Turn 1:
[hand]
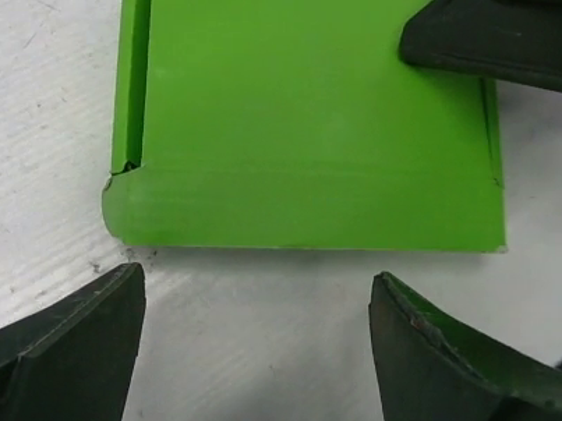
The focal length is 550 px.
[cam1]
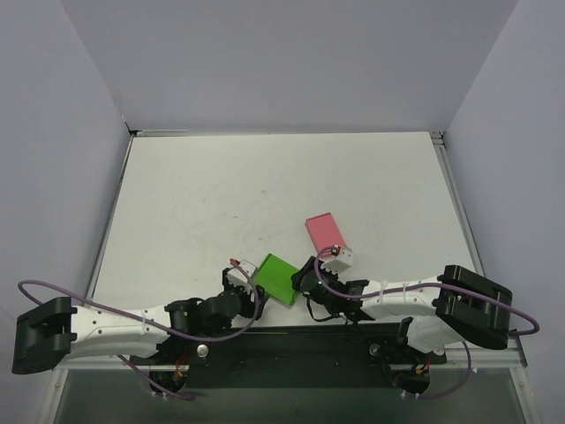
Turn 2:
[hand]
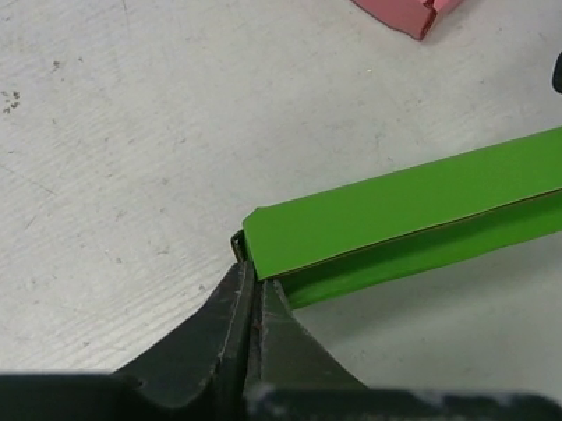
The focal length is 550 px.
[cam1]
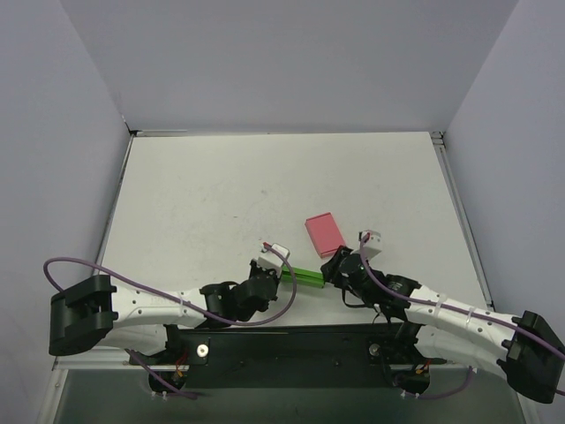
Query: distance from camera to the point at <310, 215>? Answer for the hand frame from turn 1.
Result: 6.8 in
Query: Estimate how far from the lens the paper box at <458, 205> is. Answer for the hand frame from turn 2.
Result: 5.7 in
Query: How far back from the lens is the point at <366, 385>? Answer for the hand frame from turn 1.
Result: 7.5 in
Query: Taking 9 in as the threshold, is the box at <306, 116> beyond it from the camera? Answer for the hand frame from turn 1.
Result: no
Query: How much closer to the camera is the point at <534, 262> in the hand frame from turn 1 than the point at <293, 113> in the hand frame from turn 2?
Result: 1.6 in
